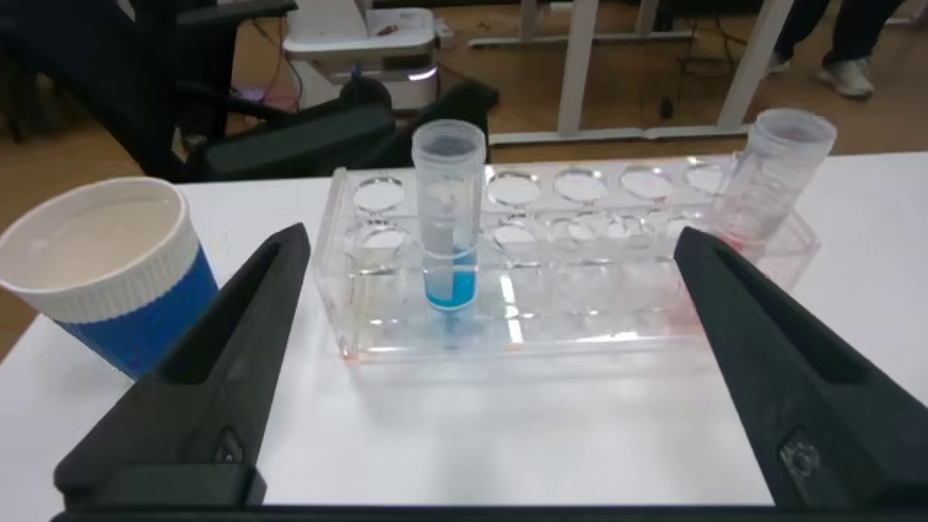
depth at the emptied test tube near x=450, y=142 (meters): 0.194
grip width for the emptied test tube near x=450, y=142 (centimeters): 2.6
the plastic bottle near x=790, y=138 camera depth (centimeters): 19.5
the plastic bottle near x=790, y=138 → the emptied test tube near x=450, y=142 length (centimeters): 14.3
